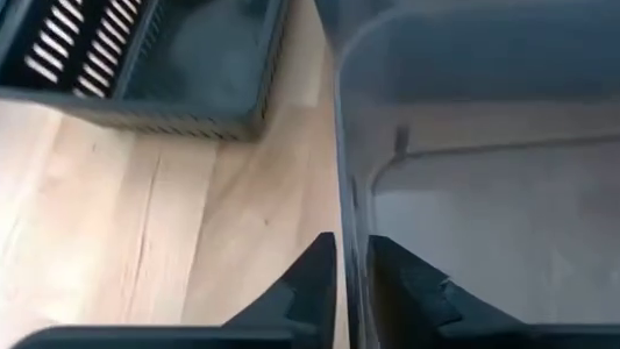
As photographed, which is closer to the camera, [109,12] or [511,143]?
[511,143]

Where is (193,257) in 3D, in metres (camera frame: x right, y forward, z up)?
(-0.051, 0.168, -0.037)

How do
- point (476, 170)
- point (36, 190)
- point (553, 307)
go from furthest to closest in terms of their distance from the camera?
point (36, 190) → point (476, 170) → point (553, 307)

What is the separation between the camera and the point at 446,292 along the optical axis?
69mm

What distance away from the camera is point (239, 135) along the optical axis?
0.571ft

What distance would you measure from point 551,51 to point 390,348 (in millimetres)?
135

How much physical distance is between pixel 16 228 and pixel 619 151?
27.7cm

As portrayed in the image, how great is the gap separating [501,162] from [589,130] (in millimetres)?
41

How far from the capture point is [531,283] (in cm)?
14.3

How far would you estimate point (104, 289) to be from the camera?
6.62 inches

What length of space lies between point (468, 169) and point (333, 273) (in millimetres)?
105

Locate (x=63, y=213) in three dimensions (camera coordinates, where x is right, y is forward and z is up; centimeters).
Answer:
(-11.9, 18.4, -1.9)

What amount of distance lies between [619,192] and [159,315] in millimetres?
198

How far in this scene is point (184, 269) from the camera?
167mm

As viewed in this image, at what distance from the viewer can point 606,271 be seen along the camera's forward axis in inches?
5.52

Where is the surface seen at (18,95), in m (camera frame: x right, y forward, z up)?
(-0.113, 0.148, 0.030)

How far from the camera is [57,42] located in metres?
0.17

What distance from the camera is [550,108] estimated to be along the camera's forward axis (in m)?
0.17

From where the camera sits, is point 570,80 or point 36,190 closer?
point 570,80

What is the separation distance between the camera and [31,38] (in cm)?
16.3

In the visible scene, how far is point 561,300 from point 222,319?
0.13 meters

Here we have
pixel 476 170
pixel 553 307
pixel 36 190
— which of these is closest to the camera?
pixel 553 307
